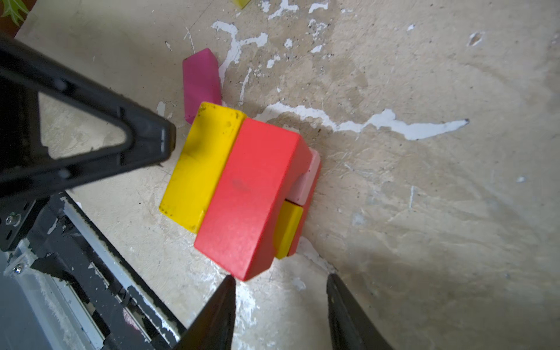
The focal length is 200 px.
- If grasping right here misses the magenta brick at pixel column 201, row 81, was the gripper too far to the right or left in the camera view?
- Right.
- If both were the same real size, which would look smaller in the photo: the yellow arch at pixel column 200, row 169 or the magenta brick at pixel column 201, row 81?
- The magenta brick.
